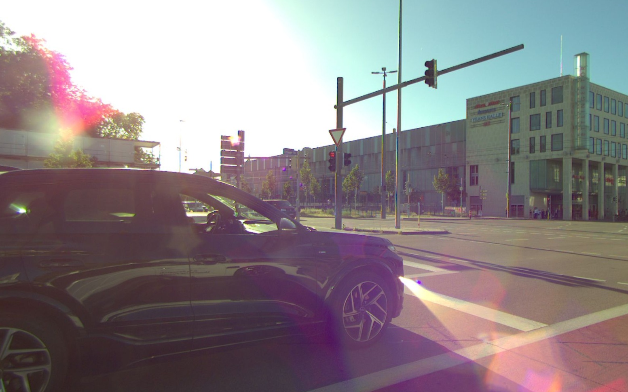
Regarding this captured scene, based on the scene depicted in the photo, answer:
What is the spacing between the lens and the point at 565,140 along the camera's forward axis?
59635 millimetres

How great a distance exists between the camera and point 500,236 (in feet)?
51.9

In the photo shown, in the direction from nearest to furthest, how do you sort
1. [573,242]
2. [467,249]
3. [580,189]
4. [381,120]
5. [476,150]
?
[467,249], [573,242], [381,120], [580,189], [476,150]

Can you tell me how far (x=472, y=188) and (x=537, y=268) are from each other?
223 feet

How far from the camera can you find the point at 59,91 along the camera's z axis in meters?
48.4

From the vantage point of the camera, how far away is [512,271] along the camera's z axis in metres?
7.98

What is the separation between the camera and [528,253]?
424 inches

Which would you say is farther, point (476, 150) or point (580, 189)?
point (476, 150)

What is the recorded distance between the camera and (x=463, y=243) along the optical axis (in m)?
12.7

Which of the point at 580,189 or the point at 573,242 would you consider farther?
the point at 580,189

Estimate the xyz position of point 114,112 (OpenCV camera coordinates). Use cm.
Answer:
(-3172, -1281, 6381)

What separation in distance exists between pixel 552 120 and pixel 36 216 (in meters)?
71.1

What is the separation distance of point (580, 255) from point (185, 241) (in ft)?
34.3

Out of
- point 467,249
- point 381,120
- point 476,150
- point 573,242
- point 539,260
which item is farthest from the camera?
point 476,150

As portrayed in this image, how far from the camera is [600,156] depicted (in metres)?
64.9

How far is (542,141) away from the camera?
62.3 metres

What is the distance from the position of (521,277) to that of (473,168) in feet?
230

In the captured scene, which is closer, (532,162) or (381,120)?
(381,120)

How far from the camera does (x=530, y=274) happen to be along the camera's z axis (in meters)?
7.77

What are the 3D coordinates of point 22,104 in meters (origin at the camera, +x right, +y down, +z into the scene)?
(-34.09, -10.27, 47.02)

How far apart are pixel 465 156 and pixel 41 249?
77294mm

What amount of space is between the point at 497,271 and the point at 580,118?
63440mm

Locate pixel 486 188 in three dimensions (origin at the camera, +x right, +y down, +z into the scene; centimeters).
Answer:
(3048, -119, 6986)
